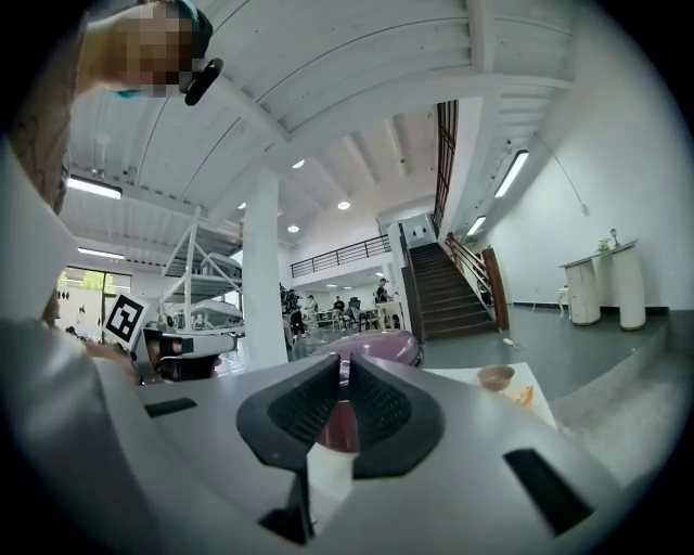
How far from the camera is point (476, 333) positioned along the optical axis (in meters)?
2.14

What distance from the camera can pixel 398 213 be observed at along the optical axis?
7.54 m

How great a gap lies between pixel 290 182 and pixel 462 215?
6.22m

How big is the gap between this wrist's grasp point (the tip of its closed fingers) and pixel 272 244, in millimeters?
1532

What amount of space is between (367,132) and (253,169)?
532.6 centimetres

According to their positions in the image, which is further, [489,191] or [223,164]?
[489,191]

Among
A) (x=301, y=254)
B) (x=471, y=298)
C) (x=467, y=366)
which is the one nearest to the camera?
(x=467, y=366)

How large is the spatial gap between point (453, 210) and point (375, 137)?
4.30 metres

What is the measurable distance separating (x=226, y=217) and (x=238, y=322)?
1.76 metres

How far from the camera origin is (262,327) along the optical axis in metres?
1.20

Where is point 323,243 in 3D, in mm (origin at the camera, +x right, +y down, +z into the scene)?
(-1154, -1605, 8169)

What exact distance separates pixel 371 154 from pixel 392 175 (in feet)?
5.46

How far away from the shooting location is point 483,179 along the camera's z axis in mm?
2205

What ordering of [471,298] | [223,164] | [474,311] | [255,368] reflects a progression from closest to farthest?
1. [255,368]
2. [223,164]
3. [474,311]
4. [471,298]

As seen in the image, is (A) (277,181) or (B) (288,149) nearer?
(B) (288,149)

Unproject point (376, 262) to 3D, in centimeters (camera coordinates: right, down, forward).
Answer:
(131.3, -52.3, 698.9)

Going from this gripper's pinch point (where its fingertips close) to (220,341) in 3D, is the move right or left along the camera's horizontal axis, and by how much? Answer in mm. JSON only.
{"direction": "left", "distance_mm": 168}

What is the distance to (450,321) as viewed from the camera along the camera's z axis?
2.54 meters

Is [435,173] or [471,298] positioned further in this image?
[435,173]

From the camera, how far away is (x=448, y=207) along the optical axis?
3.35m

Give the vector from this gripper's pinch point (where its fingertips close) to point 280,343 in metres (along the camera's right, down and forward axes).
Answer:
(-0.553, 0.525, 1.168)

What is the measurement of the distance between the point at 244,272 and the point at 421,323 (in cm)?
259.3

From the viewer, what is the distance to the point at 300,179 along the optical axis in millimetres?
6030

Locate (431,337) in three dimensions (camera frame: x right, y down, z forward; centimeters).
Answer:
(140.1, 104.1, 244.2)

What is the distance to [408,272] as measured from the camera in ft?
8.56

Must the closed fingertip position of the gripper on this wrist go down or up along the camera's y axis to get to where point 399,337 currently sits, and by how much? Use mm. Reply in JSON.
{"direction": "down", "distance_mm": 110}

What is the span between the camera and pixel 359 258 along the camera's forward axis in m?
7.36
